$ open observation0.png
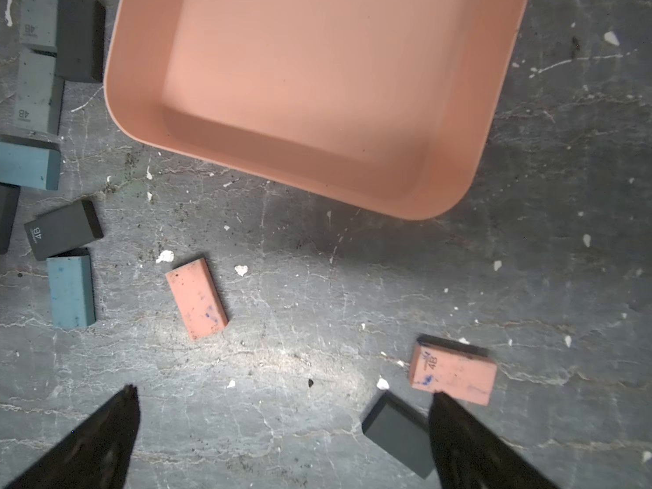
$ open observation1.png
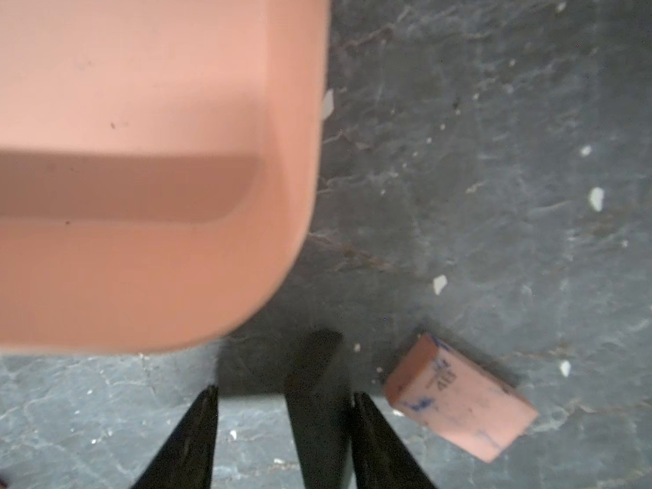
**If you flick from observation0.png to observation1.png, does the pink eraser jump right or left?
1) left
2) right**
2) right

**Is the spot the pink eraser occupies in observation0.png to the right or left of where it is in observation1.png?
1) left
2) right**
1) left

